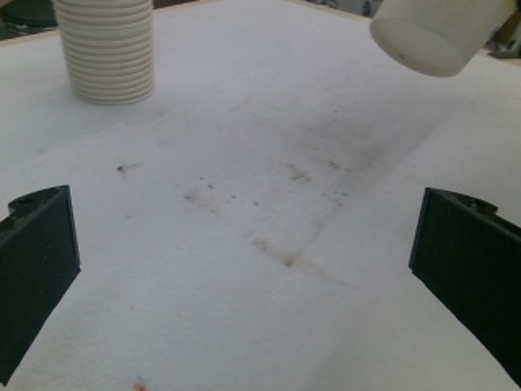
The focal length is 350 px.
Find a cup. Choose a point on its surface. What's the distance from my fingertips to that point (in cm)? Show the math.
Where the fingertips would meet: pixel (244, 215), depth ≈ 11.2 cm
Cup: pixel (105, 26), depth ≈ 24.6 cm
Forward = object depth − fingertip depth = 24.6 − 11.2 = 13.4 cm
Right of the fingertips ≈ -8.5 cm
Down from the fingertips ≈ -12.4 cm
Distance = √(forward² + right² + down²) = √(13.4² + (-8.5)² + (-12.4)²) = 20.1 cm
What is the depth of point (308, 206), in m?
0.21
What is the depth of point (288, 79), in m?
0.36
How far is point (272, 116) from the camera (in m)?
0.30
